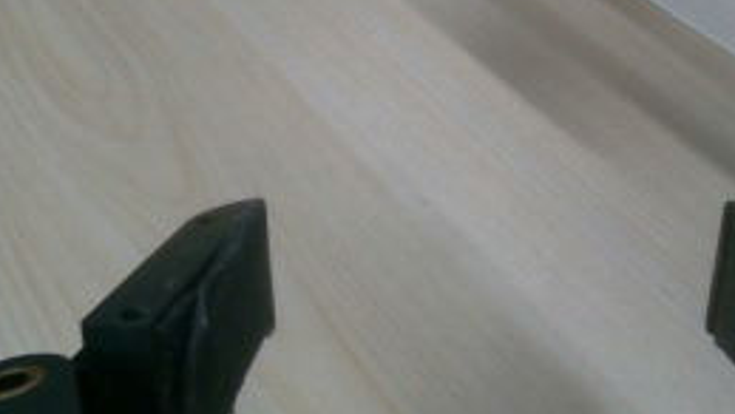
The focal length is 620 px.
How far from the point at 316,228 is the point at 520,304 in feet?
0.194

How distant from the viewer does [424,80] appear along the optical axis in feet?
0.621

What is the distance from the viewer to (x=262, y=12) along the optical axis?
212 millimetres

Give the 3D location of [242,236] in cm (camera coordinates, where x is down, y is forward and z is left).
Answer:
(0.4, 8.9, 1.7)

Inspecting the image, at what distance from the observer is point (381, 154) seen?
180mm

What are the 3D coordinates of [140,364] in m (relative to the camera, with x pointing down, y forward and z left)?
(0.017, 0.068, 0.024)

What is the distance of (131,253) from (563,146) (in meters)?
0.125

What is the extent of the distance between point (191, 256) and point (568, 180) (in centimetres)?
11.6

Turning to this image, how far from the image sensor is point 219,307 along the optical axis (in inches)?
3.19

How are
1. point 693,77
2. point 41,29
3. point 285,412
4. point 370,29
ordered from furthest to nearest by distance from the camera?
point 41,29, point 370,29, point 693,77, point 285,412

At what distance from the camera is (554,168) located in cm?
16.9

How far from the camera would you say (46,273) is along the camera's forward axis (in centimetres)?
18.1

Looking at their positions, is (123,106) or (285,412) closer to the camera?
(285,412)

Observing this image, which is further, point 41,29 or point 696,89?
point 41,29

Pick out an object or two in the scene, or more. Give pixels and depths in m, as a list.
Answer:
- pale wooden table [429,205]: 0.170 m

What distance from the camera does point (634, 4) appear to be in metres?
0.189

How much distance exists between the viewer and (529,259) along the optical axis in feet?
0.521
